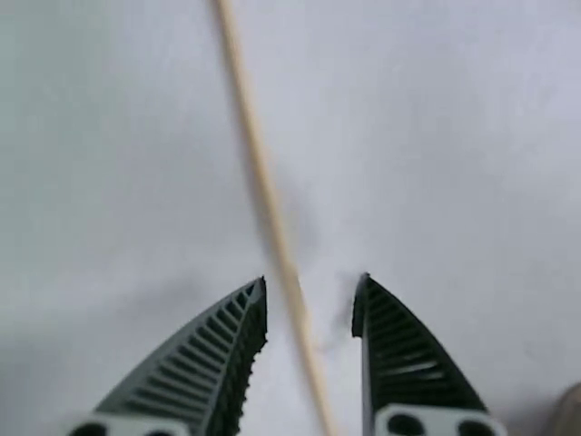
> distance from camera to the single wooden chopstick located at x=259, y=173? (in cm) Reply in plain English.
The single wooden chopstick located at x=259, y=173 is at a depth of 15.9 cm.
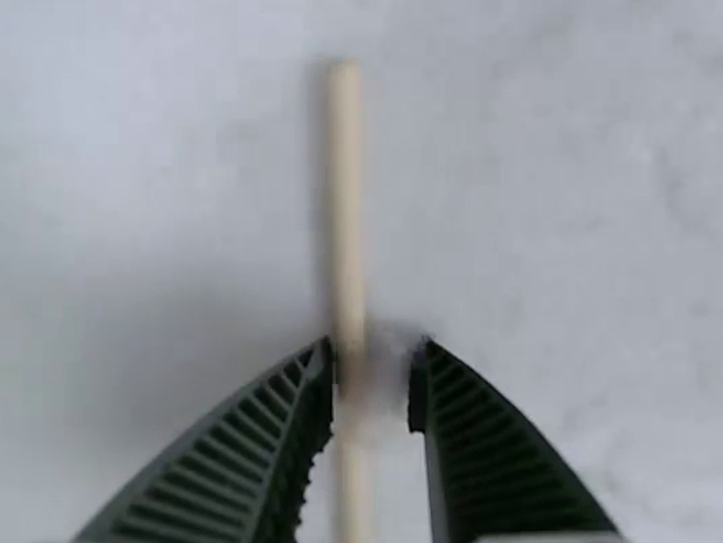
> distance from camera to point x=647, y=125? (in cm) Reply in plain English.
Point x=647, y=125 is at a depth of 13.5 cm.
